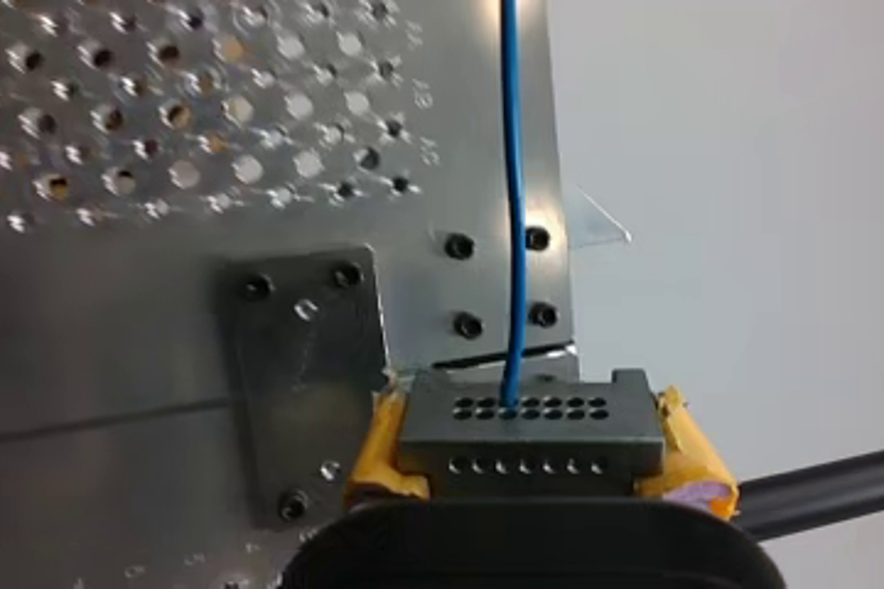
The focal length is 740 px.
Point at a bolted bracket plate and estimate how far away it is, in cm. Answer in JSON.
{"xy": [300, 312], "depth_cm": 25.9}
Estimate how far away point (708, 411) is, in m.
0.36
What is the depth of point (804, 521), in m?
0.37
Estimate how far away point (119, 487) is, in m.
0.26
